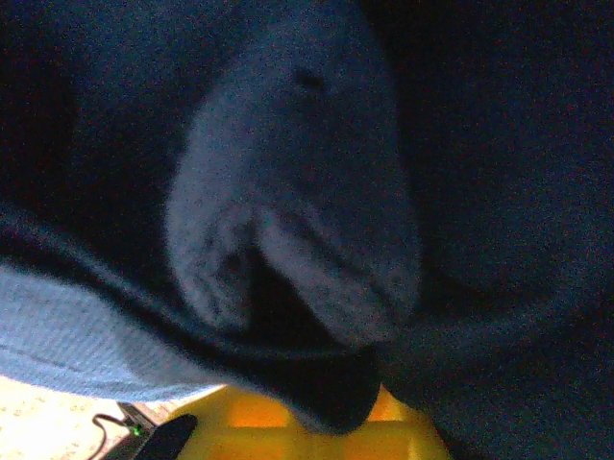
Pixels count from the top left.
Prompt: So how far away from us is the spot at (x=406, y=443) in this picture?
Response: roughly 58 mm

Prompt: Of the two, the spot at (x=384, y=372) and the spot at (x=137, y=413), which is closest to the camera?
Response: the spot at (x=384, y=372)

Prompt: Estimate depth: the spot at (x=361, y=393).
Response: roughly 71 mm

Prompt: Estimate, in the real 3D scene, the distance from the spot at (x=406, y=443) to the spot at (x=137, y=413).
Response: roughly 585 mm

Prompt: Estimate the distance that separates the spot at (x=384, y=372) and the spot at (x=361, y=393).
Response: roughly 6 mm

